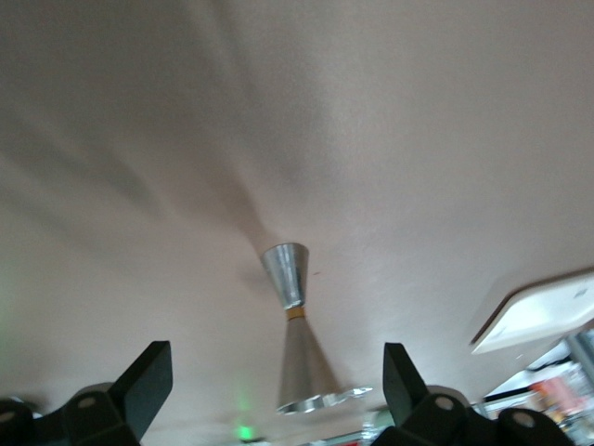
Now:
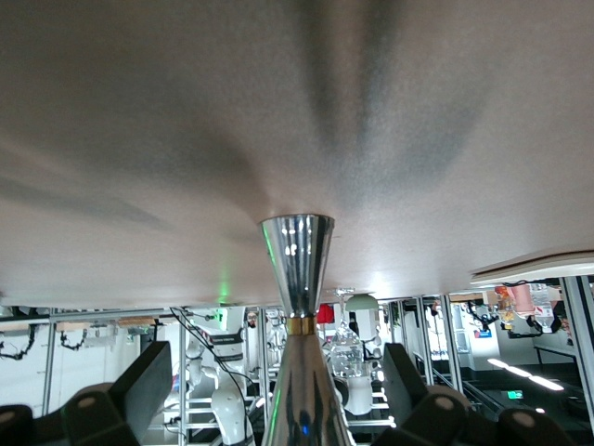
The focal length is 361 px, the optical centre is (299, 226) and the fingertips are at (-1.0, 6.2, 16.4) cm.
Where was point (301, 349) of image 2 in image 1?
[299, 333]
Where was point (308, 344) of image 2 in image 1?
[304, 326]
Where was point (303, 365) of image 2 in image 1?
[303, 349]
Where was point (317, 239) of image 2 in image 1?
[300, 259]
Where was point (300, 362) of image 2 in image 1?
[300, 348]
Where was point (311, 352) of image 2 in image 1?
[307, 332]
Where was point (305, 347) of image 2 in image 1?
[302, 328]
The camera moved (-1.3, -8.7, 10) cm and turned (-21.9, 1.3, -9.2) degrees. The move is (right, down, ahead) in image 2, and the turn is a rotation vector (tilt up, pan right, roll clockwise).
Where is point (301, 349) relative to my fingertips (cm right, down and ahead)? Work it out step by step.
Same point in image 1: (299, 333)
Lens distortion: small
With the camera's turn undone = (299, 333) rotated by (21.9, -1.3, 9.2) degrees = (285, 191)
Shift in y = 191 - 349 = -158 px
Pixels from centre = 191 - 226 = -35 px
Depth = (focal length · move down - pixels from centre · move ahead) / shift = (361 · (-8.7) - (-35) · 10) / (-158) = (-3140.7 - (-350)) / (-158) = -2790.7 / (-158) = 17.7 cm
Right of the camera = (x - centre x) · depth / focal length = (301 - 299) · 17.7 / 361 = 0.1 cm
Down from the camera = (y - centre y) · depth / focal length = (349 - 226) · 17.7 / 361 = 6.0 cm
From the fingertips = (right, down, depth) - fingertips = (0.1, 6.0, 17.7) - (-1.0, 6.2, 16.4) = (1.1, -0.2, 1.3) cm
Between the fingers? maybe
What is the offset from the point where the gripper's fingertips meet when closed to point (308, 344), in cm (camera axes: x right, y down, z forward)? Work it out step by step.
Same point in image 1: (304, 326)
Lens distortion: small
With the camera's turn undone = (304, 326) rotated by (21.9, -1.3, 9.2) degrees = (291, 185)
Shift in y = 185 - 344 = -159 px
Pixels from centre = 185 - 226 = -41 px
Depth = (focal length · move down - pixels from centre · move ahead) / shift = (361 · (-8.7) - (-41) · 10) / (-159) = (-3140.7 - (-410)) / (-159) = -2730.7 / (-159) = 17.2 cm
Right of the camera = (x - centre x) · depth / focal length = (308 - 299) · 17.2 / 361 = 0.4 cm
Down from the camera = (y - centre y) · depth / focal length = (344 - 226) · 17.2 / 361 = 5.6 cm
From the fingertips = (right, down, depth) - fingertips = (0.4, 5.6, 17.2) - (-1.0, 6.2, 16.4) = (1.4, -0.6, 0.8) cm
Between the fingers? maybe
